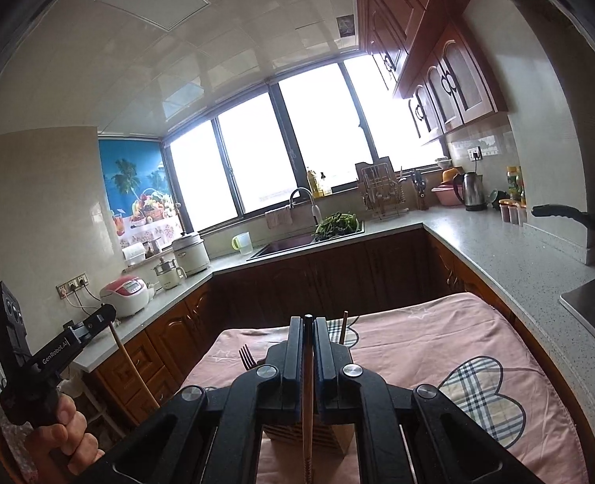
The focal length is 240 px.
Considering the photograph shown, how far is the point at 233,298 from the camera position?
1687mm

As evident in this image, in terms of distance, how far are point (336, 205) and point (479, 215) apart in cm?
109.8

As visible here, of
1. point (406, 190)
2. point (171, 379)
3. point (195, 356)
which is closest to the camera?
point (171, 379)

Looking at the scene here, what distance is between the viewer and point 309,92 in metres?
1.928

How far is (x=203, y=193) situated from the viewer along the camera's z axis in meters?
2.418

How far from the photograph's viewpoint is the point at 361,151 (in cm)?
194.7

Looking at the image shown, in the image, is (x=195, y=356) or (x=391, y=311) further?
(x=195, y=356)

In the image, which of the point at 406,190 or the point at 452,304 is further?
the point at 406,190

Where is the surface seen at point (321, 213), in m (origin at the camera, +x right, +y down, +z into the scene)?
(0.188, -0.229, 1.913)

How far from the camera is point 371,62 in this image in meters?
1.699

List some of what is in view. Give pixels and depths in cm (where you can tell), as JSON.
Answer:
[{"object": "pink cloth", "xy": [438, 344], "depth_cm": 41.8}, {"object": "wooden holder", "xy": [317, 438]}, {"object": "fork", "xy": [246, 355], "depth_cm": 34.5}]

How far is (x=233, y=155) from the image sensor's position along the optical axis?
2.253m

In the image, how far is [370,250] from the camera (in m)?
1.358

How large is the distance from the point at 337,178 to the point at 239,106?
1223 millimetres

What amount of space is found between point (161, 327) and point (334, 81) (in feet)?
7.586

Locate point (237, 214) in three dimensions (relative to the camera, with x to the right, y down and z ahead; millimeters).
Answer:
(-593, -277, 2347)

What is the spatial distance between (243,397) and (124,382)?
48.53 inches

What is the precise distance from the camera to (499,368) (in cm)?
26.9
